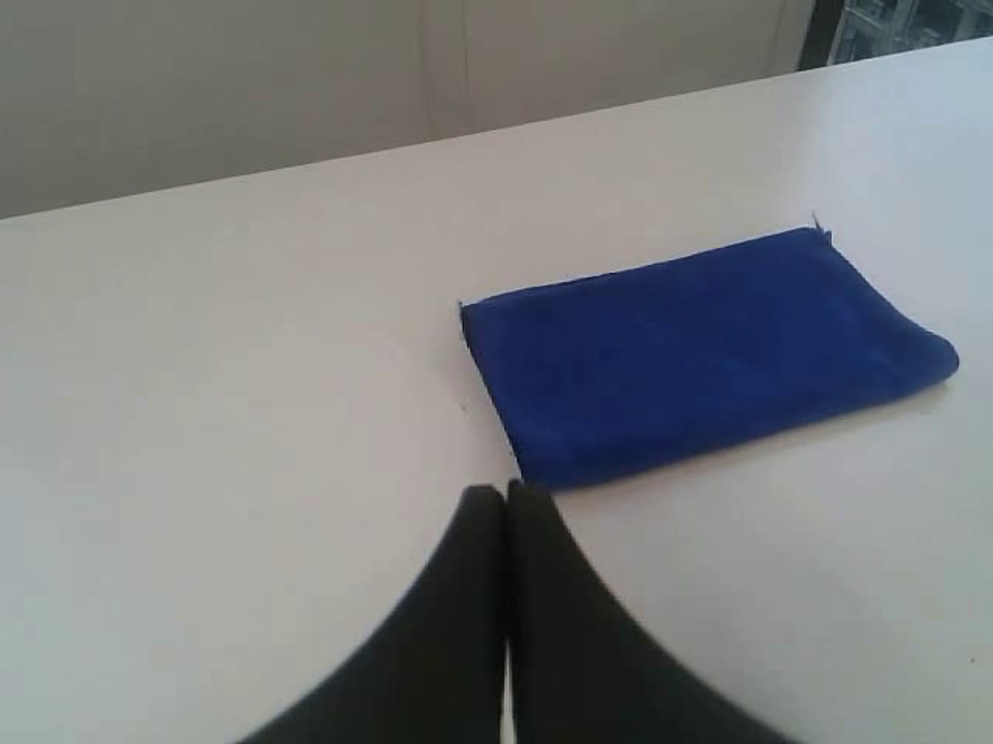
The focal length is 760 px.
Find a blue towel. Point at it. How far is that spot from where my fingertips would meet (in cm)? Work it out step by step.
Where the fingertips would meet: at (504, 541), depth ≈ 12.0 cm
Blue towel: at (698, 349), depth ≈ 50.8 cm
Forward = object depth − fingertip depth = 50.8 − 12.0 = 38.8 cm
Right of the fingertips ≈ 13.5 cm
Down from the fingertips ≈ -2.4 cm
Straight-line distance = √(forward² + right² + down²) = √(38.8² + 13.5² + (-2.4)²) = 41.2 cm
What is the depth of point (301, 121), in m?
0.937
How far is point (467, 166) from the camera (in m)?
0.716
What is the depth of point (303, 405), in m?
0.500
